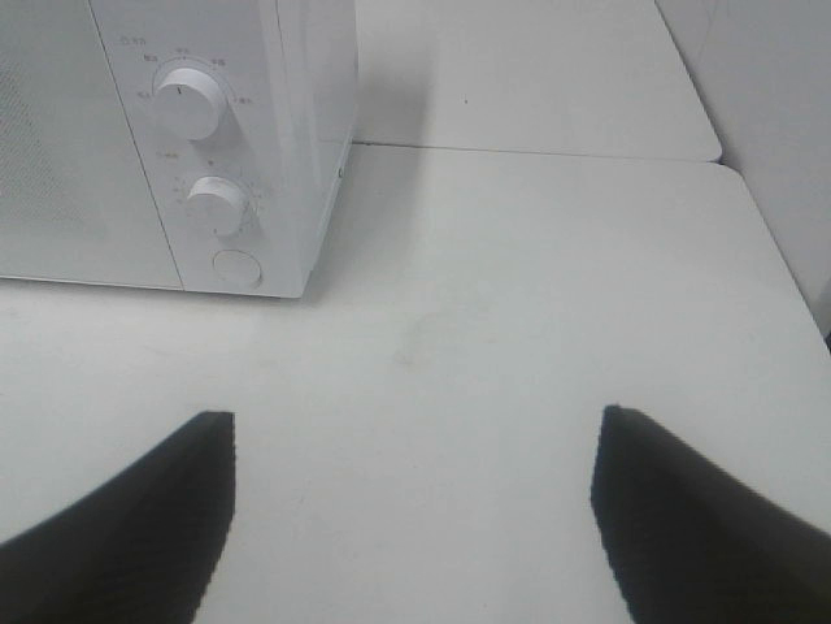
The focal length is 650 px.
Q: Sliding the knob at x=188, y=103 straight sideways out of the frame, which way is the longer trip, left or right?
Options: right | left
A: right
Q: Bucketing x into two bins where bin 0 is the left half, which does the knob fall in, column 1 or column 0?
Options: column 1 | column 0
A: column 0
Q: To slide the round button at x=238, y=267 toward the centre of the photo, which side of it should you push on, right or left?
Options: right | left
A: left
